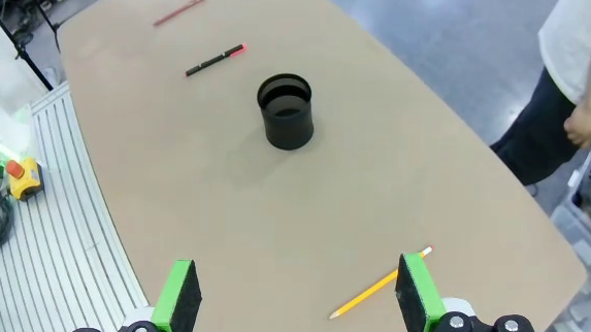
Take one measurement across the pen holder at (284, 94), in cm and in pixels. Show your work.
Real span ≈ 12.2 cm
Edge pixels: (282, 74), (287, 149)
Apparent span = sqrt((287 - 282)^2 + (149 - 74)^2) = 75 px
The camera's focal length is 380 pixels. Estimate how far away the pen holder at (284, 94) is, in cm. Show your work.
Depth = focal length * real span / apparent span = 380 * 12.2 / 75 = 61.8 cm
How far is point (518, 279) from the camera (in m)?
0.486
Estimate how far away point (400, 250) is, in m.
0.529
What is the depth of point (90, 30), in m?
0.826
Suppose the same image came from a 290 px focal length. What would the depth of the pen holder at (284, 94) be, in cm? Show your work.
Depth = focal length * real span / apparent span = 290 * 12.2 / 75 = 47.2 cm
